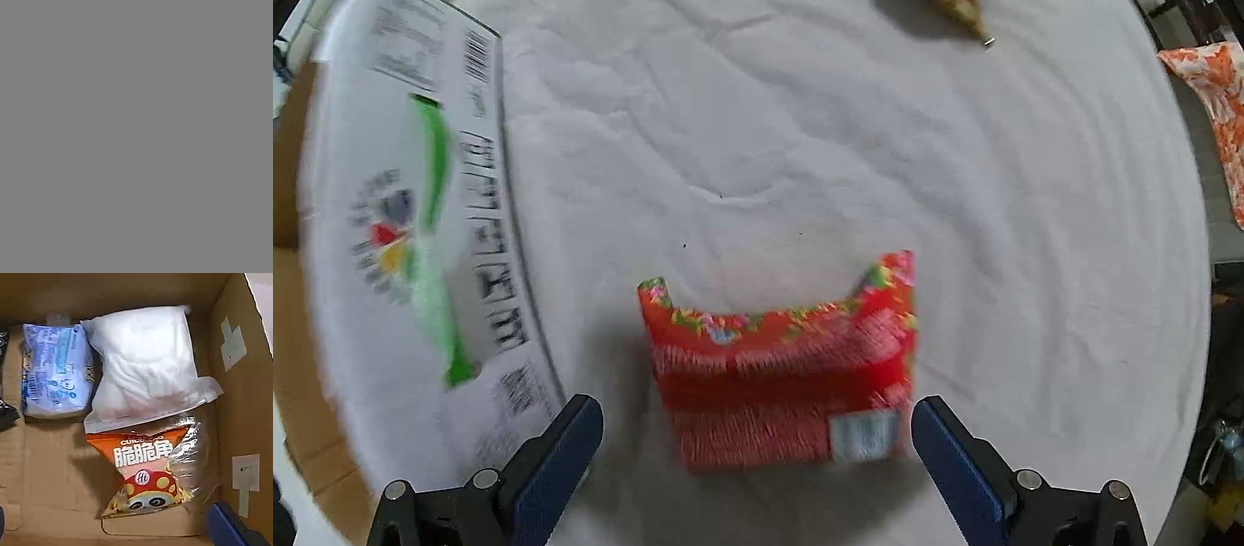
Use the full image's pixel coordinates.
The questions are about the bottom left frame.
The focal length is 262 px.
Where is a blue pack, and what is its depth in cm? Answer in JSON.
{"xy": [56, 372], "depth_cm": 23.7}
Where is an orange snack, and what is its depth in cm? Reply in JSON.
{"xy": [146, 466], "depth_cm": 19.6}
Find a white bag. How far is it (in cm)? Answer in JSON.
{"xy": [146, 360], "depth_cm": 20.6}
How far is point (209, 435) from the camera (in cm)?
25.3
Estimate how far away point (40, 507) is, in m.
0.244
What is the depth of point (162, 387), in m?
0.207
